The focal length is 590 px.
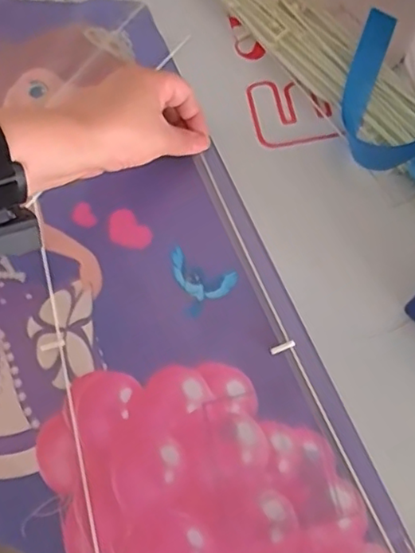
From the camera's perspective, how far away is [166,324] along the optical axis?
0.43 m

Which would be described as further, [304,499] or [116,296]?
[116,296]

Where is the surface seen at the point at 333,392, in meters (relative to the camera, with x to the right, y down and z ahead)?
(0.090, 0.082, 0.423)

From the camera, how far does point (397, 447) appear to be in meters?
0.41

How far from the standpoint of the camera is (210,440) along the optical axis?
404 mm

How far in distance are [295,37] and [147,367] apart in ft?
1.01

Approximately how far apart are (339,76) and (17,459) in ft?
1.27

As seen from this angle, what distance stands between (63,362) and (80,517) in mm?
103

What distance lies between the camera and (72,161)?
0.38 m

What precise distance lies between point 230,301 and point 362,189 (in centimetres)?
14.6

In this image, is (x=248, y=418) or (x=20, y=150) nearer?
(x=20, y=150)

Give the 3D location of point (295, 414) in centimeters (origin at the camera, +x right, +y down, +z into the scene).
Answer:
(6.1, 9.6, 41.2)

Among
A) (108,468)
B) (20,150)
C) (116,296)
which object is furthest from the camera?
(116,296)

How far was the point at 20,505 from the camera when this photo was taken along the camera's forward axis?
390mm

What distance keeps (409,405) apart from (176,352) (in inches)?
6.71

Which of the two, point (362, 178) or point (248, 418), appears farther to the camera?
point (362, 178)

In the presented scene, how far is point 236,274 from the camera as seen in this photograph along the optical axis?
0.45 metres

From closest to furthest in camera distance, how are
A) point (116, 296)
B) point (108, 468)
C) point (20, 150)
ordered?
point (20, 150) → point (108, 468) → point (116, 296)

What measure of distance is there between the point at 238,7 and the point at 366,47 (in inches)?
4.78

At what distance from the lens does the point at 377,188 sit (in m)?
0.48

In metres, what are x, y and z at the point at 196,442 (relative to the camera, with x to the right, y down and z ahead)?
(-0.008, 0.112, 0.404)

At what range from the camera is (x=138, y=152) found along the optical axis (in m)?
0.41

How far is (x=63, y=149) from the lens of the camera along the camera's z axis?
374mm
